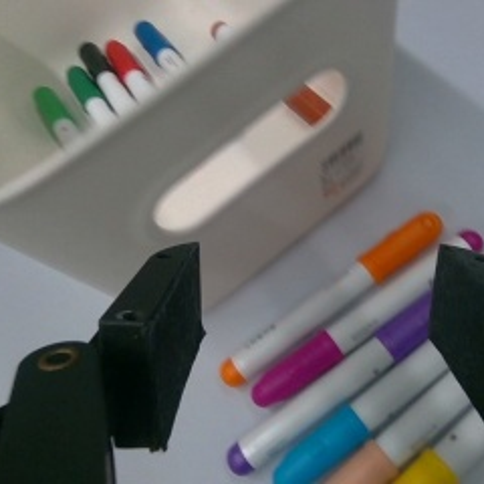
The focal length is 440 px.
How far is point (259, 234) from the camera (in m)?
0.206
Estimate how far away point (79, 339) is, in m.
0.254
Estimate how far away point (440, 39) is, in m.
0.287
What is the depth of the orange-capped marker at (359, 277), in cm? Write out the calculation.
True span ≈ 13.6 cm
Edge pixels: (224, 381), (439, 217)
Span in pixels = √((439 - 224)² + (381 - 217)²) = 270 px
Distance = focal length · true span / span in pixels = 440 · 13.6 / 270 = 22.2 cm
